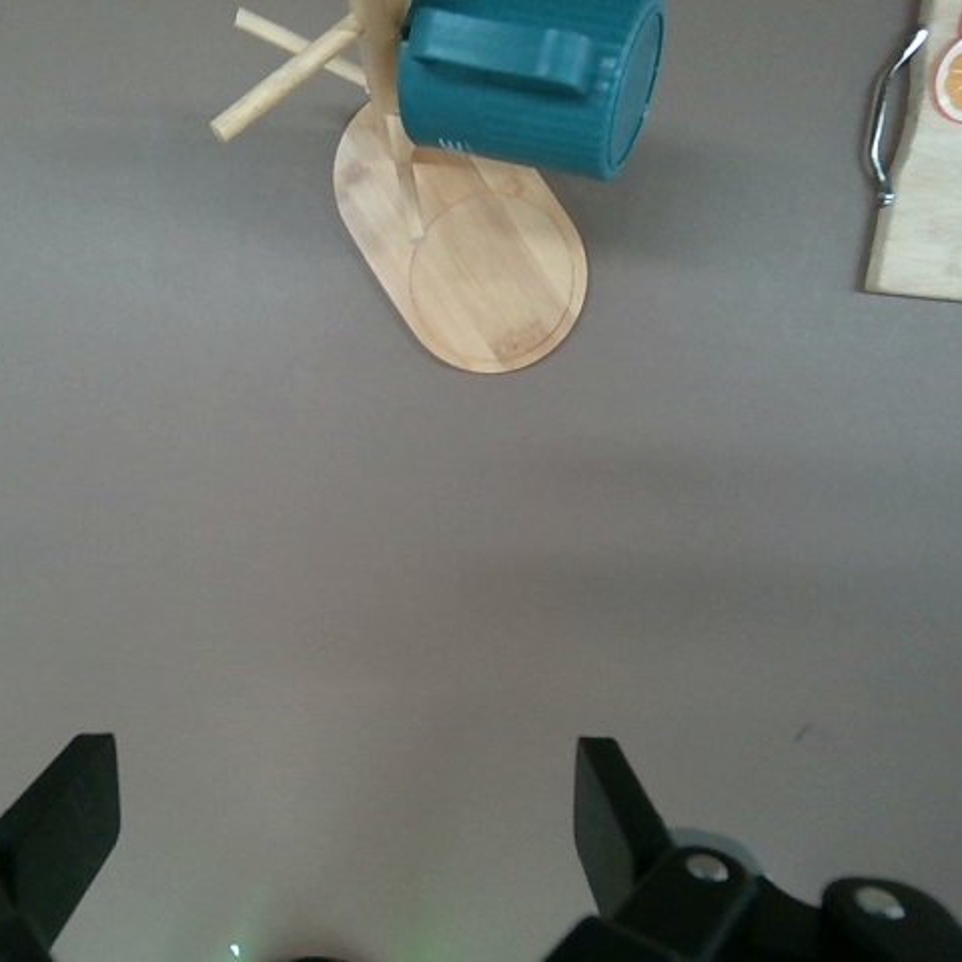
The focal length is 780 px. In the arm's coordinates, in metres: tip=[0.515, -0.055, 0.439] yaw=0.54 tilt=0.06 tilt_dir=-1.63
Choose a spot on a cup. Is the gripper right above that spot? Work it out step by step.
Cup: pixel (530, 83)
Going straight down, the gripper lands at: (403, 488)
Offset right in the image ≈ 0.062 m
Offset up in the image ≈ 0.201 m
Image right, in the arm's axes = (cos(yaw), sin(yaw)) = (cos(0.54), sin(0.54)) = (0.858, 0.514)
Image up, in the arm's axes = (-sin(yaw), cos(yaw)) = (-0.514, 0.858)
Move = offset right × image right + offset up × image up = 0.062 × (0.858, 0.514) + 0.201 × (-0.514, 0.858) = (-0.050, 0.204) m
Target = tip + move = (0.515, -0.055) + (-0.050, 0.204) = (0.465, 0.149) m
Length of the move = √((-0.050)² + 0.204²) = 0.210 m
Lined up (within 0.02 m)? 0.210 ≥ 0.02, so no
